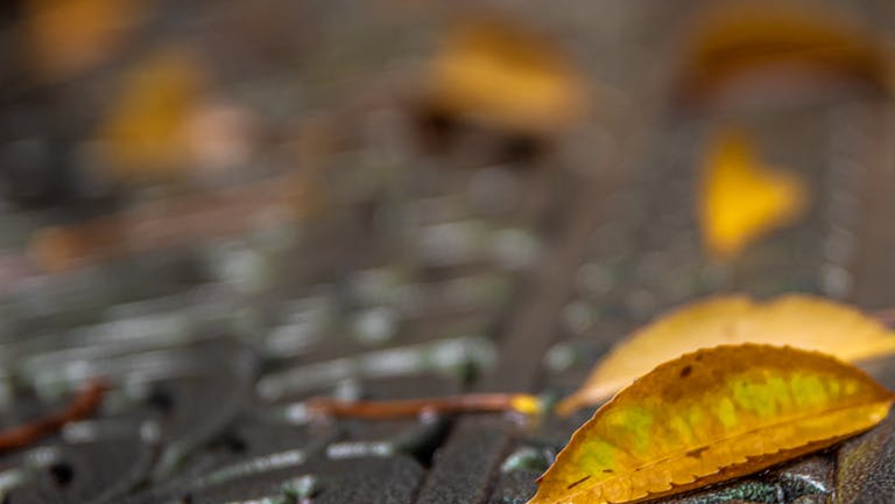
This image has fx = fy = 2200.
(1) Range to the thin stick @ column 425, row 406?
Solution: 0.30 m
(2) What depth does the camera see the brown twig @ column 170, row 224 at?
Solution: 0.41 m
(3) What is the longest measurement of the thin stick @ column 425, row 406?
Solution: 0.03 m
